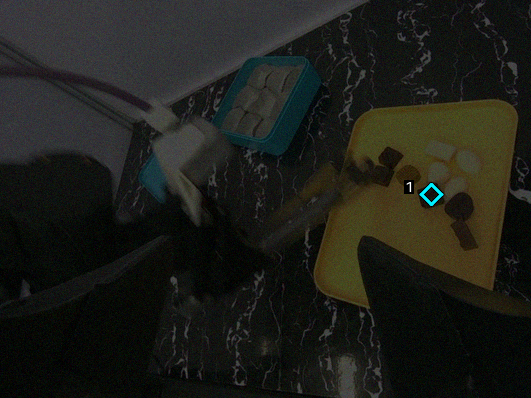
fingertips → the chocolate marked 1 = 34.7 centimetres.
